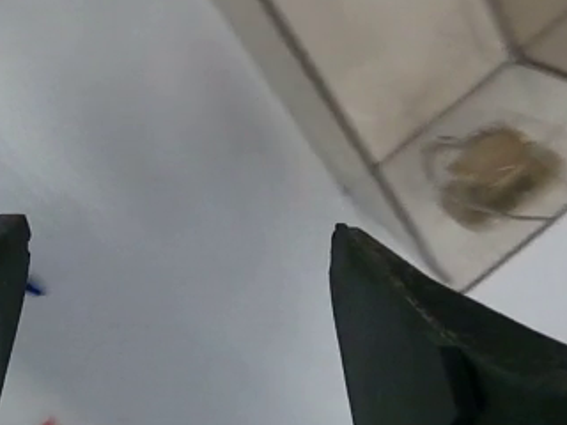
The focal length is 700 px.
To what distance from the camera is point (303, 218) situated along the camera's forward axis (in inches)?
9.97

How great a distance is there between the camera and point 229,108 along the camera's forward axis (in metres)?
0.223

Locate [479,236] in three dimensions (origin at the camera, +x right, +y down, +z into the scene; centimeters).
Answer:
(5.6, 0.7, 20.9)

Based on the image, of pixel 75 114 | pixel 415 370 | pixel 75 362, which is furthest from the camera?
pixel 75 362

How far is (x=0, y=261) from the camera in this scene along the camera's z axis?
0.128 m

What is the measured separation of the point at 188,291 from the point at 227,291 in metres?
0.015

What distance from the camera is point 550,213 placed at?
20.4cm

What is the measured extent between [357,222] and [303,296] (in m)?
0.035

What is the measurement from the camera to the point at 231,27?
21.1 cm

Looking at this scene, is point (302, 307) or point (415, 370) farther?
point (302, 307)

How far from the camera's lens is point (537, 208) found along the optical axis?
8.16 inches

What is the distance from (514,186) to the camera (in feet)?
0.710

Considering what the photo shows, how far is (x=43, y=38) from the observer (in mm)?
191

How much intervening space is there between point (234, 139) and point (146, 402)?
107 mm

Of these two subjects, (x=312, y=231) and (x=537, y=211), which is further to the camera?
(x=312, y=231)

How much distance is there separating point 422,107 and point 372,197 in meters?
0.037

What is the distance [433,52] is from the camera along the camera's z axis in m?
0.243

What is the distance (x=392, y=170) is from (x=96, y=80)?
108 millimetres

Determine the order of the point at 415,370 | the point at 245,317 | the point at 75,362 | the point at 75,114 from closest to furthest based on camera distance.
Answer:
1. the point at 415,370
2. the point at 75,114
3. the point at 75,362
4. the point at 245,317

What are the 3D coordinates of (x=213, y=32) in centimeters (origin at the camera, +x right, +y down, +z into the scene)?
(-2.2, -5.5, 21.0)

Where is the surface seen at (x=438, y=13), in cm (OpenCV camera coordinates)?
(5.2, -6.7, 23.8)

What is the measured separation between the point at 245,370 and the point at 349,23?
13.6 cm
